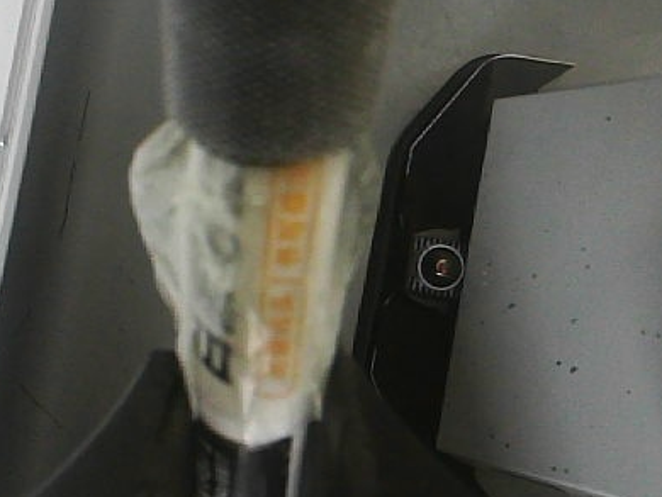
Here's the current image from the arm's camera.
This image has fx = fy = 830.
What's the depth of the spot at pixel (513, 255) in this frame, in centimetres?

It's about 78.5 centimetres away.

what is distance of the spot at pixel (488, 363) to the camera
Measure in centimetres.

The depth is 79.4 centimetres.

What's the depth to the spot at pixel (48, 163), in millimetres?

Around 1060 millimetres.

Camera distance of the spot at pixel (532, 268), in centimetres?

Roughly 75.2 centimetres.

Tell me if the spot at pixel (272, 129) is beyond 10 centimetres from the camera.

No

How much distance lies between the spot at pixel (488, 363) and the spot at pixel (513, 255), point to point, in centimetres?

roughly 10.4 centimetres

